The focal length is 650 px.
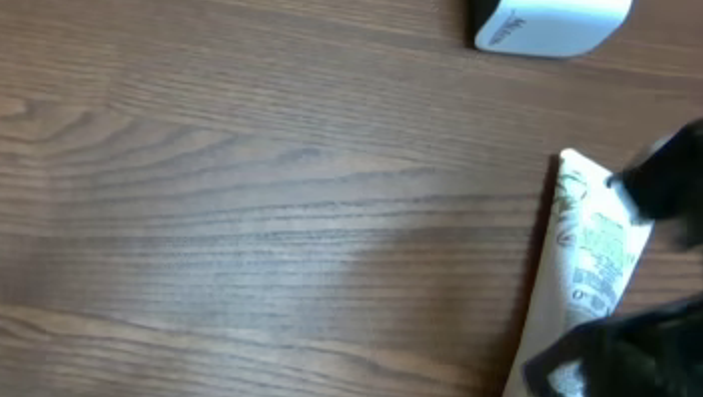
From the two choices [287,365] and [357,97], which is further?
[357,97]

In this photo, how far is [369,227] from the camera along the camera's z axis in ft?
1.397

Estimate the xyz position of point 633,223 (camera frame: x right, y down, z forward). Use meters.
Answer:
(0.182, 0.015, 0.466)

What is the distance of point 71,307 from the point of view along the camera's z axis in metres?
0.361

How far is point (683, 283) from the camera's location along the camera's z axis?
0.488 meters

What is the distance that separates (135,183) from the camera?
1.263 feet

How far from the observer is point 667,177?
279 mm

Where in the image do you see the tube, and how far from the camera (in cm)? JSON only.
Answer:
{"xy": [581, 279], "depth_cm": 45.1}

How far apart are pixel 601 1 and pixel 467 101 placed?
103 millimetres

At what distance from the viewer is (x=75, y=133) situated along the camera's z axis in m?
0.379

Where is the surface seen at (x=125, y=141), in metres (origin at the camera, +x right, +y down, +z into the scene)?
(-0.141, -0.035, 0.388)

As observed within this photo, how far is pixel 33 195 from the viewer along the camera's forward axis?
36.5cm

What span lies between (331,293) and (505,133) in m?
0.168

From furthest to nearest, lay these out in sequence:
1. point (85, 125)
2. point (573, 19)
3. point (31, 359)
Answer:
point (573, 19), point (85, 125), point (31, 359)

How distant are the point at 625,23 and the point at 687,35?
0.052 metres

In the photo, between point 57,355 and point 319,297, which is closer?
point 57,355

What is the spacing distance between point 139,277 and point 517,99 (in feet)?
0.940

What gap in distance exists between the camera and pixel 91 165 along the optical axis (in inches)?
14.91
